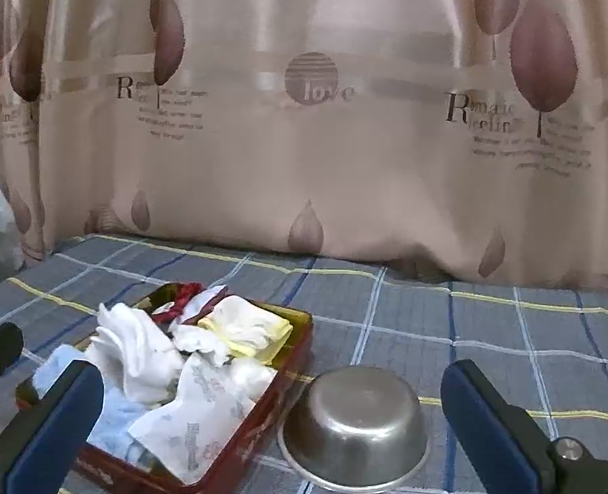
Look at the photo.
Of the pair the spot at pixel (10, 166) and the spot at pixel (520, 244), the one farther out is the spot at pixel (10, 166).
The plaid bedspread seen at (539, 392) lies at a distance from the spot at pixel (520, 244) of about 24.5 cm.
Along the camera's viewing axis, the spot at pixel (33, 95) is 59.0 cm out.
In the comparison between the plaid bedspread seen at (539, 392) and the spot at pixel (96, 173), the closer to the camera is the plaid bedspread seen at (539, 392).
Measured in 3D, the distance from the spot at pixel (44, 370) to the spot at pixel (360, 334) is 32.7 cm.
